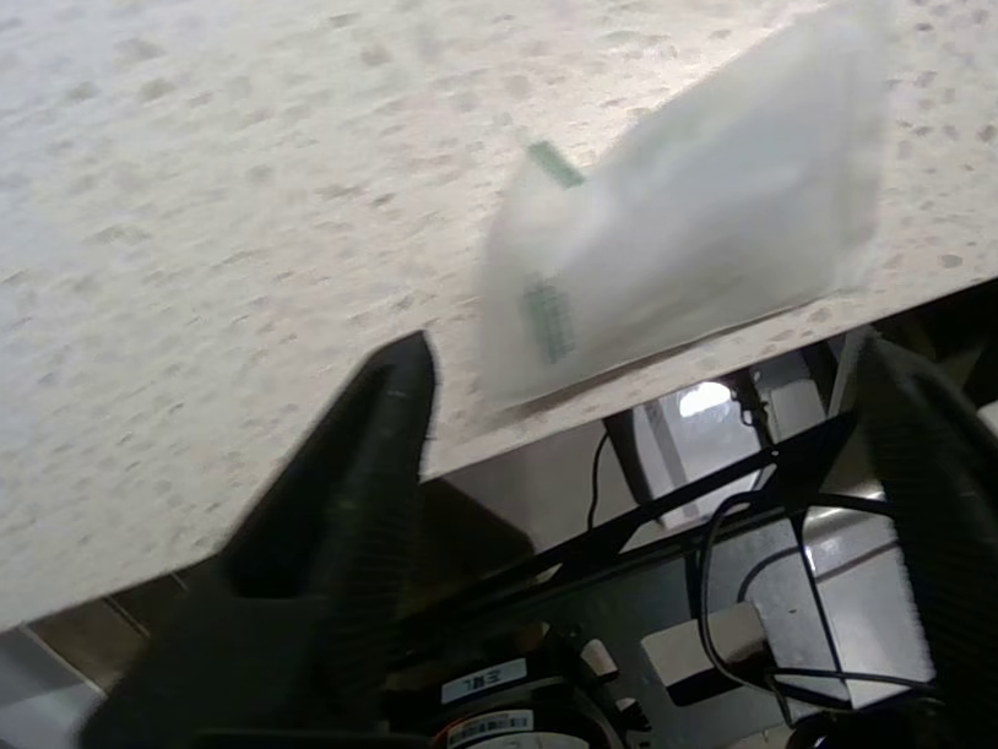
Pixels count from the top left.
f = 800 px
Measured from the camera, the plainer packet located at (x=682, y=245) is 17 cm away.
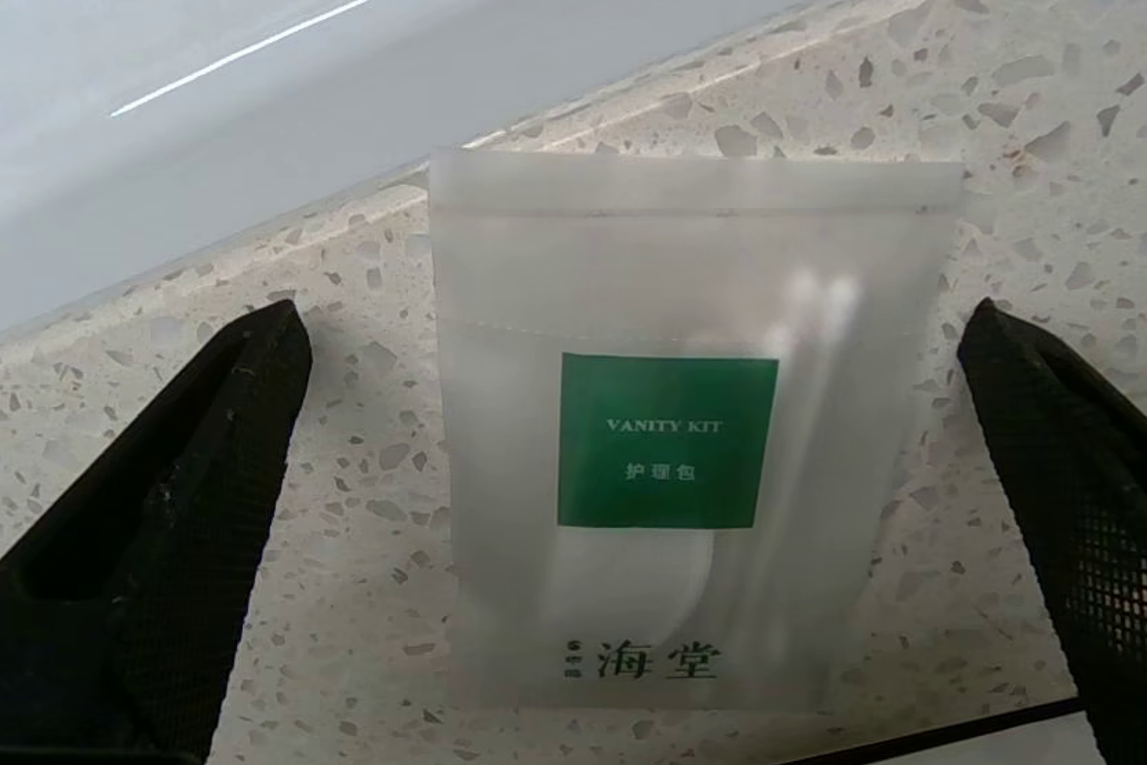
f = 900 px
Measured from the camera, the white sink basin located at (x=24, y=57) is 24 cm away.
